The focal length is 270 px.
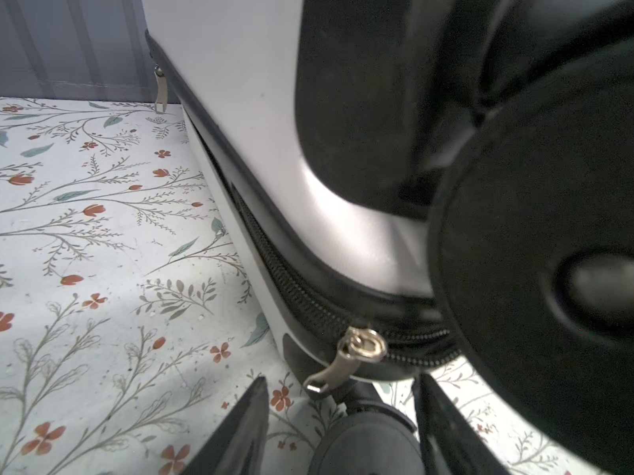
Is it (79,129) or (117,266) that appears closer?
(117,266)

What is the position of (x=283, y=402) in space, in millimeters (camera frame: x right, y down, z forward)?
(-20, 96, 169)

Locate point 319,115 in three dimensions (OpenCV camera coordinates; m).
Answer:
(0.001, -0.029, 0.068)

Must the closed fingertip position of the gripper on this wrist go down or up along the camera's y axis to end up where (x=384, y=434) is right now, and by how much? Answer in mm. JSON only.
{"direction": "down", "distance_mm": 33}

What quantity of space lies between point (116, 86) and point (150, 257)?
0.35m

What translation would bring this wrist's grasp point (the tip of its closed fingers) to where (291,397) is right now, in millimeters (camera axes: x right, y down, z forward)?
(-24, 44, 77)

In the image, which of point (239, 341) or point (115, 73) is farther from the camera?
point (115, 73)

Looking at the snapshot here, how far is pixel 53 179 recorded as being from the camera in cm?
27.5

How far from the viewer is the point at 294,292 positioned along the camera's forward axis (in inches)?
3.83

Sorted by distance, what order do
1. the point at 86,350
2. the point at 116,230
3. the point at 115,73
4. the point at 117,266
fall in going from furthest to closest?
the point at 115,73 → the point at 116,230 → the point at 117,266 → the point at 86,350

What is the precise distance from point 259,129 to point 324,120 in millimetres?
38

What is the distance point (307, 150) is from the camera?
0.247 ft

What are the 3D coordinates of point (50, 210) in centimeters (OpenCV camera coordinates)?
(-22.3, -2.1, 24.7)

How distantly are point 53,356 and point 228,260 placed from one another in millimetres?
113

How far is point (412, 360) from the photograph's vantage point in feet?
0.27

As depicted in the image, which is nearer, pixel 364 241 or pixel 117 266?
pixel 364 241

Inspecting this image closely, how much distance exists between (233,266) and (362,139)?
0.644 feet

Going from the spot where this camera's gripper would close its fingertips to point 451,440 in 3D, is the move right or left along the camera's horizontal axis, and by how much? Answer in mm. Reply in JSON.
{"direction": "right", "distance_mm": 25}

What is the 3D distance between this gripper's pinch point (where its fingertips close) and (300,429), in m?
0.09

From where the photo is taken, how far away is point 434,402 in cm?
7.5

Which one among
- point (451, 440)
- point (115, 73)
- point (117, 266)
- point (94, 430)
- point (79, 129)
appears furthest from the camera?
point (115, 73)

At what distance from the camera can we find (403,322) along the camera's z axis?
7.7 cm

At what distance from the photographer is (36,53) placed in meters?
0.38

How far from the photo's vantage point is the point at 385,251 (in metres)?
0.07

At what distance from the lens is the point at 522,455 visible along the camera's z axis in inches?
6.43

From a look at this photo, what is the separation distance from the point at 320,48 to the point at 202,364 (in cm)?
18.1
